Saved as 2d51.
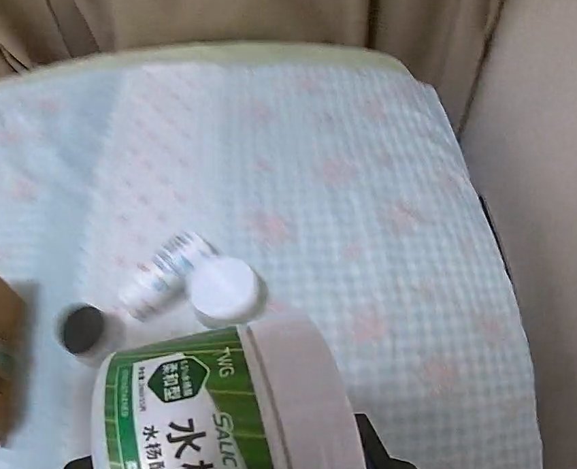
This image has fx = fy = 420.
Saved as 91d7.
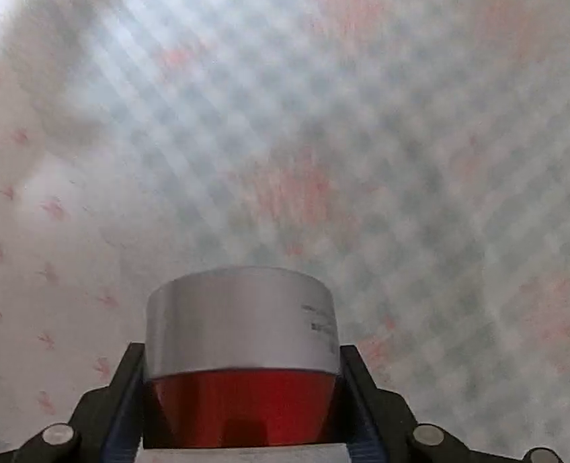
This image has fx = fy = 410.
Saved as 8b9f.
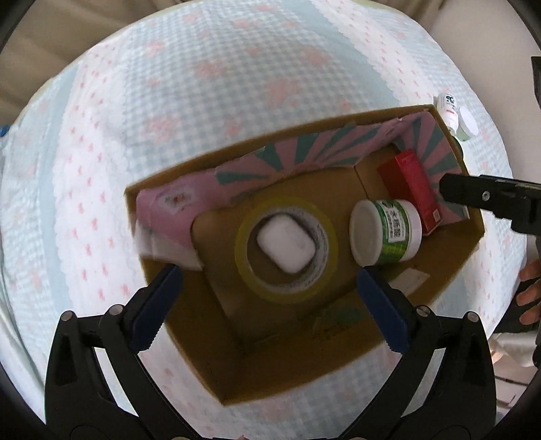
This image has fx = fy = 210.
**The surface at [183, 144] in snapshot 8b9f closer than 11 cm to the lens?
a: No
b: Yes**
a: No

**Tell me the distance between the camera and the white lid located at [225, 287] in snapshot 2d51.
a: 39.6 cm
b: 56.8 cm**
a: 39.6 cm

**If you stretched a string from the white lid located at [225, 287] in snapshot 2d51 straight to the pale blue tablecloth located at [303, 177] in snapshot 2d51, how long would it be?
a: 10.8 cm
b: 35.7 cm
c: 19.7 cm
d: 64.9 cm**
c: 19.7 cm

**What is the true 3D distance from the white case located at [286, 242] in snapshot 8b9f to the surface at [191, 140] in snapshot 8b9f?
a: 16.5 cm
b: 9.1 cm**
a: 16.5 cm

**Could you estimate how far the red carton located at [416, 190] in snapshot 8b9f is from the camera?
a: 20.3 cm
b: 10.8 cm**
a: 20.3 cm

